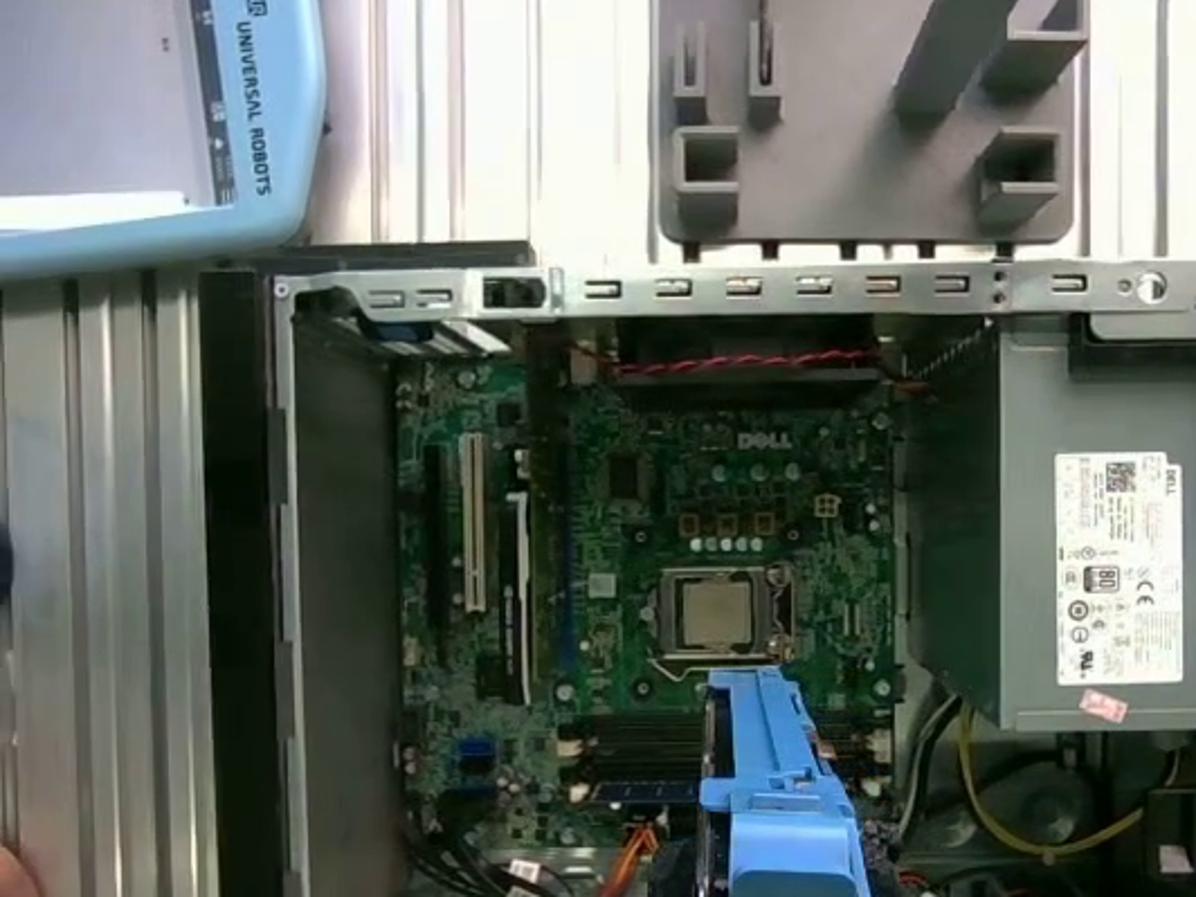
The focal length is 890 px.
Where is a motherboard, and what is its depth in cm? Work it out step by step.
Pixel: (608, 547)
Opposite edges: (402, 604), (892, 600)
Size in the image = √((892 - 402)² + (604 - 600)²) = 490 px
Actual size ≈ 24.2 cm
Distance = focal length · actual size / size in the image = 890 · 24.2 / 490 = 44.0 cm
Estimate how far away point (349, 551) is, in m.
0.37
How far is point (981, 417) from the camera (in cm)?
31.7
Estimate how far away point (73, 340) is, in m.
0.45
